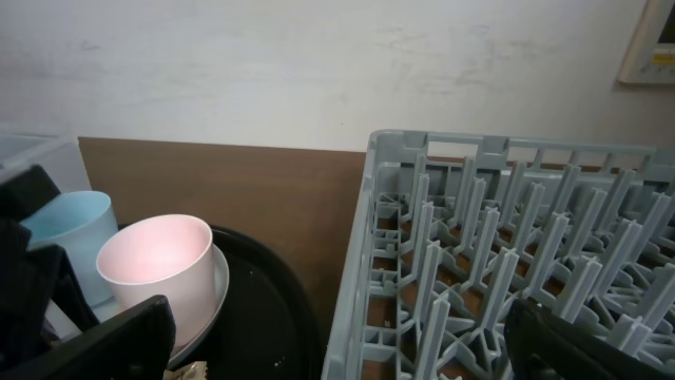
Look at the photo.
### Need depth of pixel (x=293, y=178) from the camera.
535 mm

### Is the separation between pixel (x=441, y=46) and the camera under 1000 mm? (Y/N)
Y

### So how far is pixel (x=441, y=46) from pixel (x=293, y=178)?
306 mm

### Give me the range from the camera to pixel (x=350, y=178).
535 mm

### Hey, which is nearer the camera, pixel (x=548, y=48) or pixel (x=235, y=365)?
Pixel (x=235, y=365)

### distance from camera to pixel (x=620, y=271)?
331 mm

